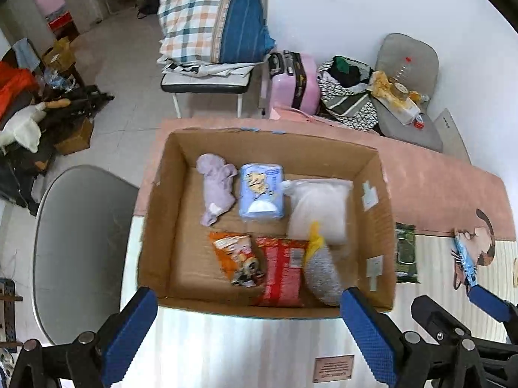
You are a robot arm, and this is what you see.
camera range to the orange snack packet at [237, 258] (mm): 328
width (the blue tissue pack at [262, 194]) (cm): 7.2
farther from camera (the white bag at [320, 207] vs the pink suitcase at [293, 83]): pink suitcase
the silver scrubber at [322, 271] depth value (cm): 30.9
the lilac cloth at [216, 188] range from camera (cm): 36.0
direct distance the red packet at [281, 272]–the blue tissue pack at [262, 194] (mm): 130
